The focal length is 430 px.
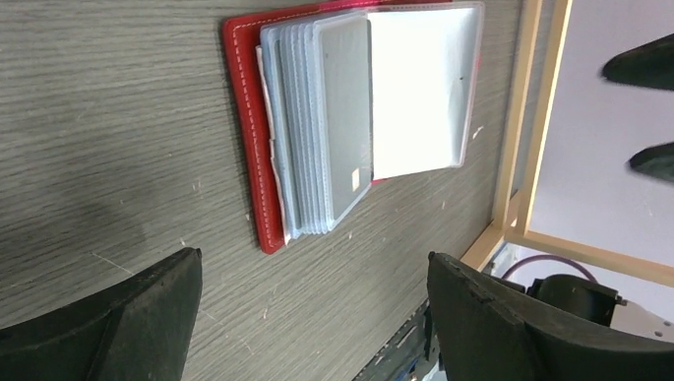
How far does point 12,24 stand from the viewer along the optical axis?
0.106 meters

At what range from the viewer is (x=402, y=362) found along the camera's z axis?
40.8 centimetres

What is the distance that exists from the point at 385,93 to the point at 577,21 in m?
0.537

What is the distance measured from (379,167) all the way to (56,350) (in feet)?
0.640

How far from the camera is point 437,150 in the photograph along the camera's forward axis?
0.251 metres

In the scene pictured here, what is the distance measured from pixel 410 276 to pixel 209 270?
231 millimetres

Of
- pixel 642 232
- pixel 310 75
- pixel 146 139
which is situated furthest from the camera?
pixel 642 232

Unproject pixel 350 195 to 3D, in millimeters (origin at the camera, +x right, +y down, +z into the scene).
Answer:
(7, 3, 222)

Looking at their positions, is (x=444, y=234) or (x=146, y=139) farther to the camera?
(x=444, y=234)

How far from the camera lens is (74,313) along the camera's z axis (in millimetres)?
85

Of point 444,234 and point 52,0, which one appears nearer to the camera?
point 52,0

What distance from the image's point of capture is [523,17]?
46.2 centimetres

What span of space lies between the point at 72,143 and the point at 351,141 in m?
0.124

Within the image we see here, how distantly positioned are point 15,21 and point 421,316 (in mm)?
398

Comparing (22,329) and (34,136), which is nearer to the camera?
(22,329)

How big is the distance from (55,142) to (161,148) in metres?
0.035

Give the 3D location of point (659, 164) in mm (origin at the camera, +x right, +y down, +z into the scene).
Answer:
(138, -11, 186)

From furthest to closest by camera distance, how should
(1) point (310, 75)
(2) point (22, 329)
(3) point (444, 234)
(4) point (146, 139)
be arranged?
(3) point (444, 234), (1) point (310, 75), (4) point (146, 139), (2) point (22, 329)

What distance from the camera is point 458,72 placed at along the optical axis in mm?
232

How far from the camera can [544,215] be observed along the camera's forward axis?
74.0cm

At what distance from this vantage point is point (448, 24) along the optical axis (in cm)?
21.9

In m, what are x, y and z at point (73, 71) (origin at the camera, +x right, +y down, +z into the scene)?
(-0.076, -0.034, 0.120)

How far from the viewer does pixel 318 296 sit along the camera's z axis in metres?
0.256
